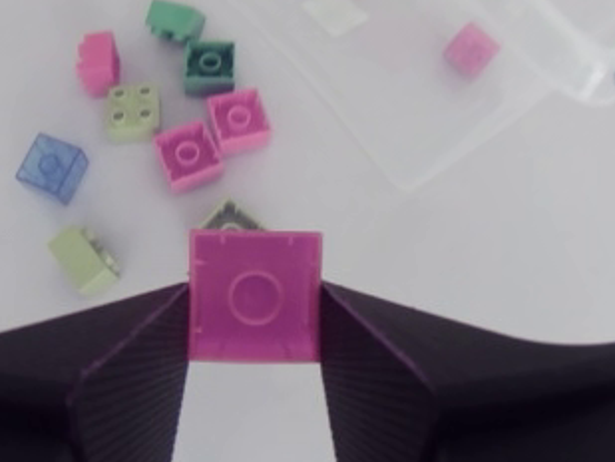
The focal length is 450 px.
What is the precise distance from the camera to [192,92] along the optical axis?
26.7 centimetres

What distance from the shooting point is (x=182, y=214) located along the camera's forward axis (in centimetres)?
25.3

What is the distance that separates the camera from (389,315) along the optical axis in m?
0.076

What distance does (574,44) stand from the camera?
10.9cm

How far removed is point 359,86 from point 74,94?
0.185m

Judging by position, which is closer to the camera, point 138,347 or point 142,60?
point 138,347

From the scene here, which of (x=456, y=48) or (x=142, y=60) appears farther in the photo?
(x=142, y=60)

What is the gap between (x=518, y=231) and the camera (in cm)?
29.1

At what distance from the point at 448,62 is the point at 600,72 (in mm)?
69

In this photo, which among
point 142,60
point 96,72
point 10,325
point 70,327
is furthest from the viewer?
point 142,60

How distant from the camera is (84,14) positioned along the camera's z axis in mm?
281

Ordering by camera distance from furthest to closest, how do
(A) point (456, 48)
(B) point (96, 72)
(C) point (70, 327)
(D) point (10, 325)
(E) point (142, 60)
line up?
1. (E) point (142, 60)
2. (B) point (96, 72)
3. (D) point (10, 325)
4. (A) point (456, 48)
5. (C) point (70, 327)

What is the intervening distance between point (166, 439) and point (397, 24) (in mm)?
173

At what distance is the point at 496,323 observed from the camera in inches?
10.55

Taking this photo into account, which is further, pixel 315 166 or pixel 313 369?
pixel 315 166

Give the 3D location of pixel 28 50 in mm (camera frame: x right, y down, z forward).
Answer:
(-201, -127, 264)

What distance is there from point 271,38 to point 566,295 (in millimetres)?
279

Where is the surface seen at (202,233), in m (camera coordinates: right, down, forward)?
(-0.023, 0.001, 0.098)

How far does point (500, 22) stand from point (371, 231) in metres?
0.165

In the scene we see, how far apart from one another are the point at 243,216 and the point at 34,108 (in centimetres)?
16.3

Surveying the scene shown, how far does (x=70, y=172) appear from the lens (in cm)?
22.7

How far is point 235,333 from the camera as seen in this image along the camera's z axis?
0.099 meters

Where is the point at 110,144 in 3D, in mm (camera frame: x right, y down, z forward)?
(-121, -52, 257)
